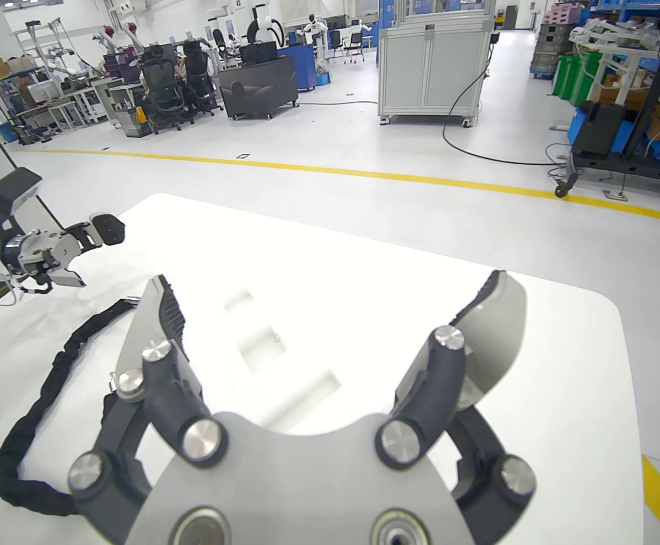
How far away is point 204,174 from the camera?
7.847 ft

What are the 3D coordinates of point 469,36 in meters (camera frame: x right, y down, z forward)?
(1.181, -1.987, 2.045)

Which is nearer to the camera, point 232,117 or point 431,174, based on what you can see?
point 431,174

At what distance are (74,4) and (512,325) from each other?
8841mm

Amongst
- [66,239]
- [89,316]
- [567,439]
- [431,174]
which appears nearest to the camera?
[567,439]

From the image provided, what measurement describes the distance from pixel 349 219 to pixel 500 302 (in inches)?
61.88

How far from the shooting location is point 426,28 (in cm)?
210.8

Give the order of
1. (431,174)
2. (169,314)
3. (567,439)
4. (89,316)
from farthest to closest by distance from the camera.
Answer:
(431,174) > (89,316) > (567,439) > (169,314)

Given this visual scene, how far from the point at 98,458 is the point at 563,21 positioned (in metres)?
5.920

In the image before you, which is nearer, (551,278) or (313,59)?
(551,278)

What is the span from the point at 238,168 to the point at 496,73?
4.820 meters

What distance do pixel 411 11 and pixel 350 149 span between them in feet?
5.471

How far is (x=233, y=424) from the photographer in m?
0.061

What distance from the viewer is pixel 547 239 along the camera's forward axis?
4.370 feet

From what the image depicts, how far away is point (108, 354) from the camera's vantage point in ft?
1.199

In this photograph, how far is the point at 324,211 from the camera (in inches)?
67.48

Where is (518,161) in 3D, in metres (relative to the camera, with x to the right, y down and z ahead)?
(1.415, -0.831, 1.947)

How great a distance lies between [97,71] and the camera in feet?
13.468

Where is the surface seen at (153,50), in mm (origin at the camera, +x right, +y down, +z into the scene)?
(-2450, -3085, 3164)

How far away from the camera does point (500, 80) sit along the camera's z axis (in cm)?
384.2

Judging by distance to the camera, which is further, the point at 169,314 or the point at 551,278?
the point at 551,278

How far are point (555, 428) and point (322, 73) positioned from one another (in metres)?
5.707

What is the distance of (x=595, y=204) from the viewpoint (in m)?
1.507
